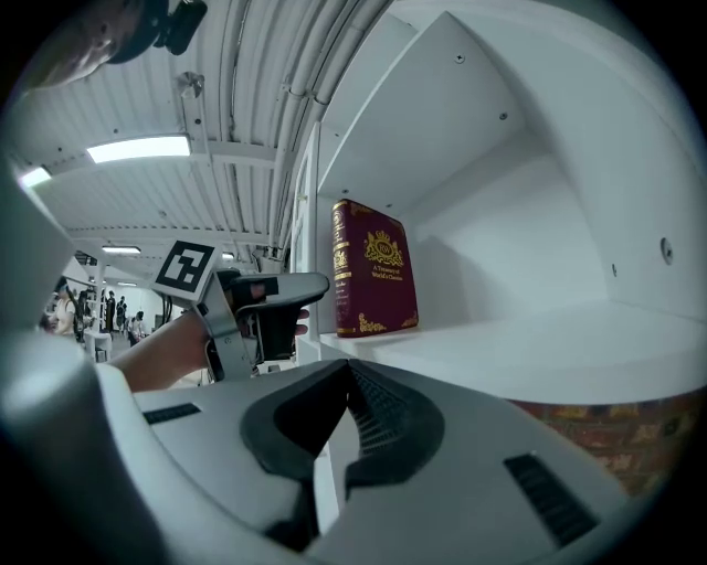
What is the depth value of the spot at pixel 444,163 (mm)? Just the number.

267

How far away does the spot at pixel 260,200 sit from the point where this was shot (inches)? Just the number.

82

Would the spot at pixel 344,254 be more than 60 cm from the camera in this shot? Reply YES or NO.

NO

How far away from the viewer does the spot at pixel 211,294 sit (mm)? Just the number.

127

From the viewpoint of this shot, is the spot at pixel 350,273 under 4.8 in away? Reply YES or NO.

NO

